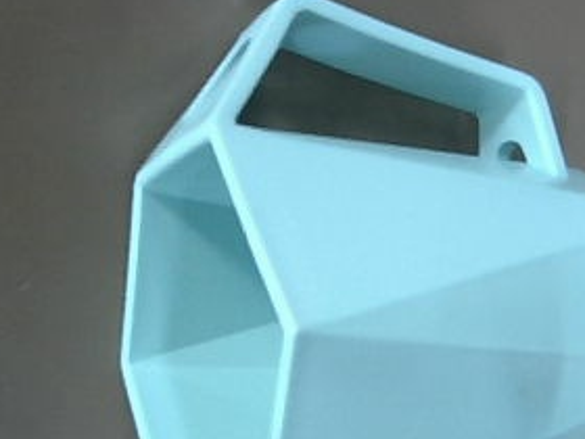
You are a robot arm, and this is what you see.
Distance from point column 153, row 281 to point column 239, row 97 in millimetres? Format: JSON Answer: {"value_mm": 57}
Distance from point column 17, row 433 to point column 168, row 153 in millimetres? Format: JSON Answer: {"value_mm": 73}
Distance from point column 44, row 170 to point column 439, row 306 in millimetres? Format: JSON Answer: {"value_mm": 89}
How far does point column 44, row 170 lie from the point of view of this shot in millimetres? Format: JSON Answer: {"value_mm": 202}
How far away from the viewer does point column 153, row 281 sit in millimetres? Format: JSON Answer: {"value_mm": 215}
